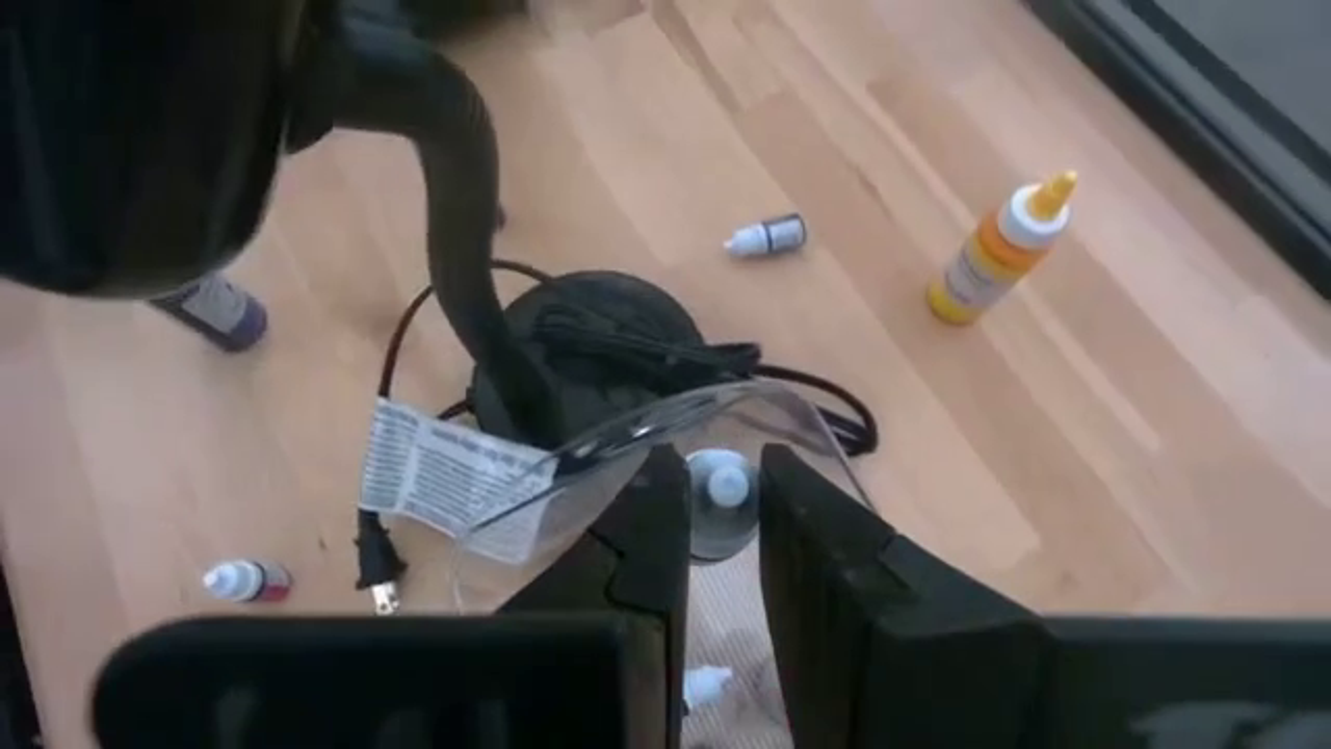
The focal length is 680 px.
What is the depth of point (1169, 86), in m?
0.435
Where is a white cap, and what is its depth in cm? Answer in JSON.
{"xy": [703, 679], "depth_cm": 30.9}
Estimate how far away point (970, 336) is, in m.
0.390
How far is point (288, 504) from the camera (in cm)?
35.7
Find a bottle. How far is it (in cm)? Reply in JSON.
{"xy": [1020, 229], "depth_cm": 31.0}
